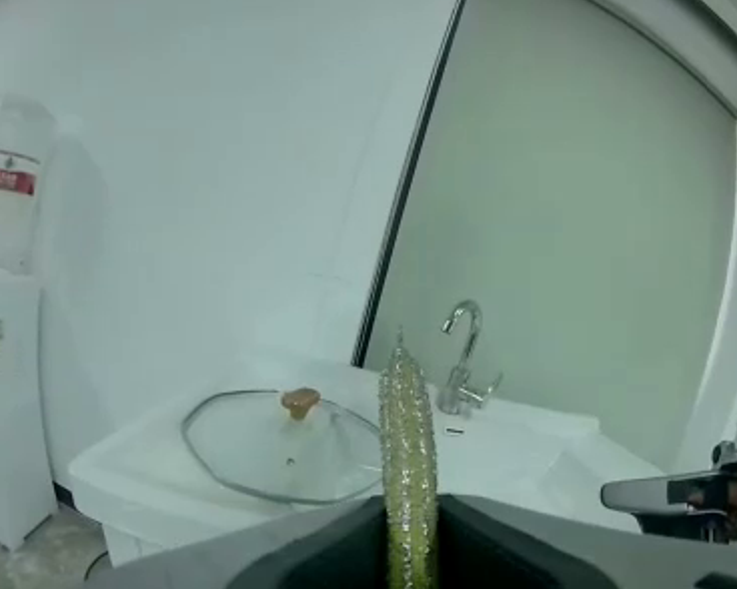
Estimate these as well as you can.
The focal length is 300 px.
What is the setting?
A white sink counter by a wall
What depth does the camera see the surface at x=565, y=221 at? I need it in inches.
Close to 33.9 in.
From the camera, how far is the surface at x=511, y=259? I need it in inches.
Approximately 33.7 in.
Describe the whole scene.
A dark gripper holds a long, bumpy green vegetable upright near a white washbasin. A clear lid with a brown knob rests on the basin, next to a shiny curved faucet. Behind are a white wall and a pale green panel with a dark edge, and a large bottle sits on a white stand at the left.
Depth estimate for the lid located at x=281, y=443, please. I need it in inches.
It's 14.5 in away.
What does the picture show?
A gripper holds a bumpy, yellow-green vegetable in front of a white sink counter with a clear lid and a metal faucet.
